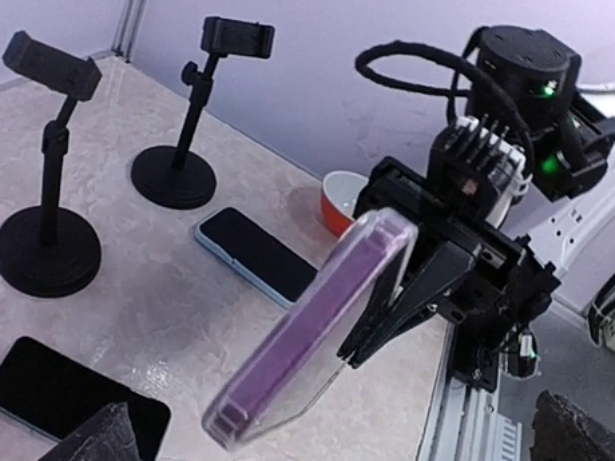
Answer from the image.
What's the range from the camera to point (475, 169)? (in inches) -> 7.6 in
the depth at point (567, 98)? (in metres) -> 0.250 m
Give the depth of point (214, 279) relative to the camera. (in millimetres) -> 502 mm
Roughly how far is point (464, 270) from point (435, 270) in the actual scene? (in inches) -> 0.6 in
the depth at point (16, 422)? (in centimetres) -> 30.1 cm
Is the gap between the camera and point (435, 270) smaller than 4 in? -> no
